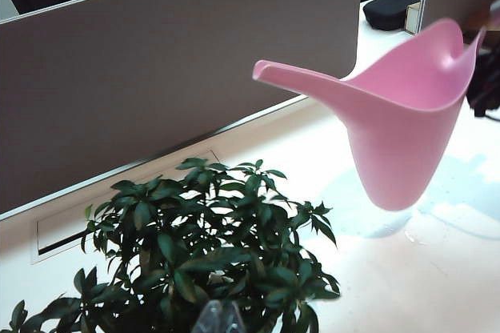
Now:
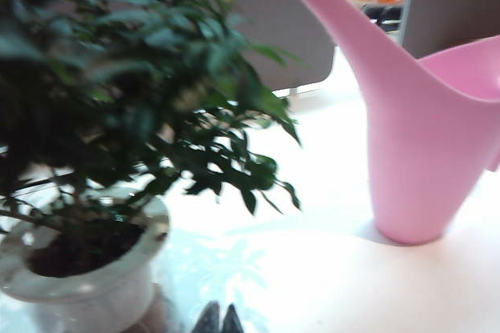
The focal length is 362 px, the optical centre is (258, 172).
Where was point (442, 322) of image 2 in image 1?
[442, 328]
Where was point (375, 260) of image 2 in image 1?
[395, 276]
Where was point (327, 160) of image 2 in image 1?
[355, 173]
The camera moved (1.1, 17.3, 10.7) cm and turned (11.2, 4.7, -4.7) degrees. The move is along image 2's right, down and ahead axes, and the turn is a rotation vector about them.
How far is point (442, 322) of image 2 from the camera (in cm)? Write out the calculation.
Same point in image 1: (442, 328)
Lens distortion: small
Corrected for the turn = (442, 328) rotated by (-11.2, -4.7, 4.7) degrees = (407, 428)
Disparity in y = 428 - 322 = 106 px
Pixels from centre = 428 - 172 = 256 px
Depth = (focal length · move down - pixels from centre · move ahead) / disparity = (362 · 17.3 - 256 · 10.7) / 106 = (6262.6 - 2739.2) / 106 = 3523.4 / 106 = 33.2 cm
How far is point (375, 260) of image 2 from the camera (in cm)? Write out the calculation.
Same point in image 1: (395, 276)
Lens distortion: small
Corrected for the turn = (395, 276) rotated by (-11.2, -4.7, 4.7) degrees = (359, 365)
Disparity in y = 365 - 260 = 105 px
Pixels from centre = 365 - 172 = 193 px
Depth = (focal length · move down - pixels from centre · move ahead) / disparity = (362 · 17.3 - 193 · 10.7) / 105 = (6262.6 - 2065.1) / 105 = 4197.5 / 105 = 40.0 cm
